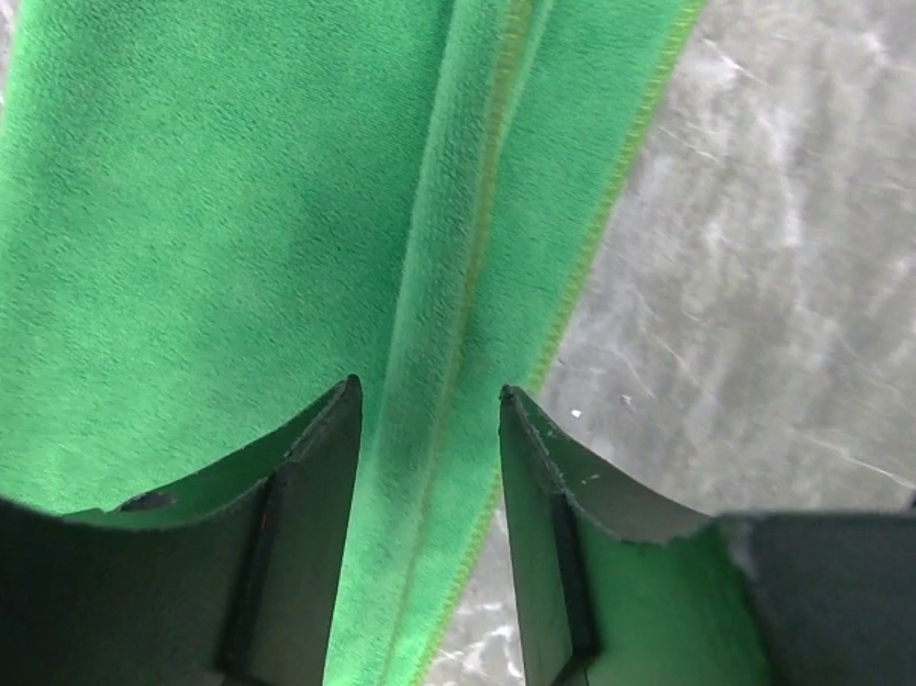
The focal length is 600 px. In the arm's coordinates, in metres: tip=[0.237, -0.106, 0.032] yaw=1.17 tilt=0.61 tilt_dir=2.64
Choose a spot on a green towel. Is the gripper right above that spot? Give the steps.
Green towel: pixel (282, 177)
Where the gripper would land: (428, 371)
Gap right in the picture ≈ -0.036 m
Gap up in the picture ≈ 0.052 m
Picture right, in the arm's axes = (cos(yaw), sin(yaw)) = (cos(1.17), sin(1.17)) = (0.390, 0.921)
Picture up, in the arm's axes = (-sin(yaw), cos(yaw)) = (-0.921, 0.390)
Move = gap right * picture right + gap up * picture up = -0.036 * (0.390, 0.921) + 0.052 * (-0.921, 0.390) = (-0.062, -0.013) m
Target = tip + move = (0.237, -0.106) + (-0.062, -0.013) = (0.175, -0.119) m
Distance to move = sqrt((-0.062)^2 + (-0.013)^2) = 0.063 m
Lined up (within 0.02 m)? 0.063 >= 0.02, so no
